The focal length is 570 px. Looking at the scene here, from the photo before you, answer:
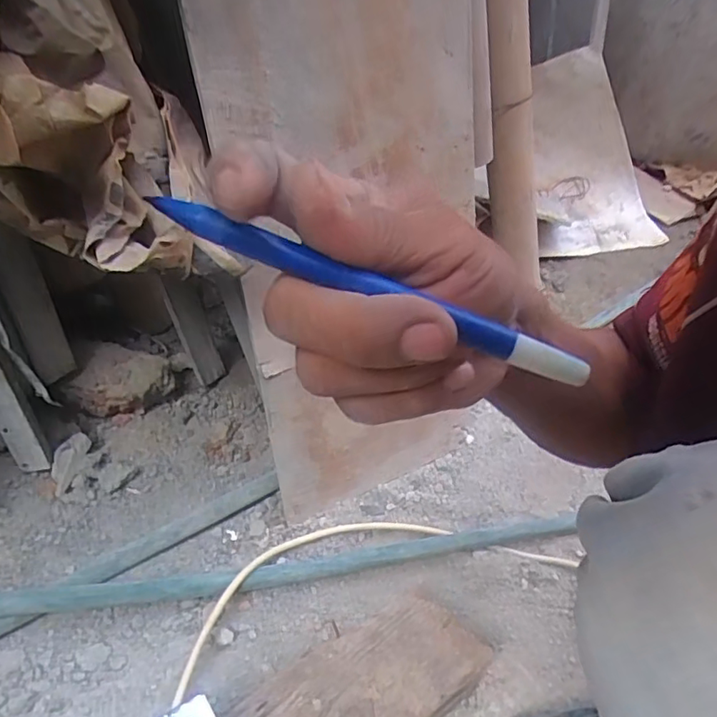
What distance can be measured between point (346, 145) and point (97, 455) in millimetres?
386

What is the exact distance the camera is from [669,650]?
171 millimetres

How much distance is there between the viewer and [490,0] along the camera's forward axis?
0.605 metres

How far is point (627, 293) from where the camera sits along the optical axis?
95.3 cm

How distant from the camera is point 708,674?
164mm

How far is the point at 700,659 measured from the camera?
0.165 m

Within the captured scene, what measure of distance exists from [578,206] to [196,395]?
86.0 centimetres

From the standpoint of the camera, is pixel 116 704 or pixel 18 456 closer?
pixel 116 704

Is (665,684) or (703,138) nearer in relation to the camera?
(665,684)

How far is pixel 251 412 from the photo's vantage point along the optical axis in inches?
25.00

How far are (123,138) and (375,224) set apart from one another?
0.884 ft

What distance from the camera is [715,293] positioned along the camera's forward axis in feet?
0.846

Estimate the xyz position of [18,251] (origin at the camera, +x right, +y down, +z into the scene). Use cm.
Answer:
(-29.5, -9.3, 49.4)

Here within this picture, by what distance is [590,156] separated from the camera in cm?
113.5

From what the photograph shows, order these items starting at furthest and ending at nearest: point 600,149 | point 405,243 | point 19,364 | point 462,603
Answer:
point 600,149 > point 462,603 > point 19,364 > point 405,243

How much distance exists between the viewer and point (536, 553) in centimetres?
60.8

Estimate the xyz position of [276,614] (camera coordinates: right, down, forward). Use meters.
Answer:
(-0.074, 0.232, 0.515)

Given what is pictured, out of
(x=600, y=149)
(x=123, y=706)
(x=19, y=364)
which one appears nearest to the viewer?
(x=123, y=706)

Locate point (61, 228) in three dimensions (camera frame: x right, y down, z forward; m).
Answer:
(-0.213, -0.093, 0.408)

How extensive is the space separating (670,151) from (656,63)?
224 millimetres

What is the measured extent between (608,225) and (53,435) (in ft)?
3.351

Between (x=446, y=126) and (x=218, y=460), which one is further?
(x=218, y=460)

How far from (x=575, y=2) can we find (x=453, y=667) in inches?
41.15
